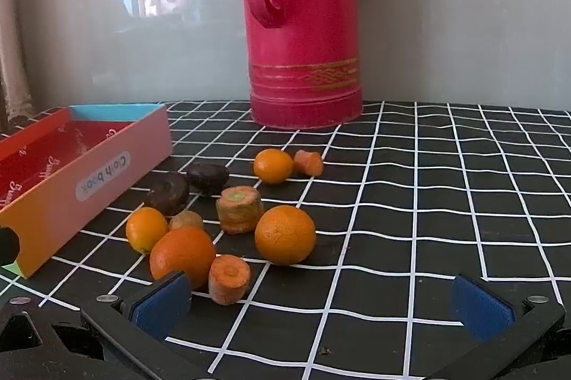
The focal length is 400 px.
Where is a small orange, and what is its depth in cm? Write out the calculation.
Position in the image: (285, 235)
Endpoints: (254, 235), (315, 235)
Size in the image = 315 - 254 = 61 px
True size ≈ 3.7 cm
Distance = focal length × true size / size in the image = 400 × 3.7 / 61 = 24.3 cm
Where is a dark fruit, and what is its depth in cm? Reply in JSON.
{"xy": [167, 196], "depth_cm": 29.9}
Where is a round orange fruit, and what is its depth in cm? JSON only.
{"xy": [185, 249], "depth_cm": 21.3}
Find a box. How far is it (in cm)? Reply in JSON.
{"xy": [85, 137], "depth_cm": 44.8}
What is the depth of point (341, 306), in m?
0.213
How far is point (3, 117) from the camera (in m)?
0.638
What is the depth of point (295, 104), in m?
0.462
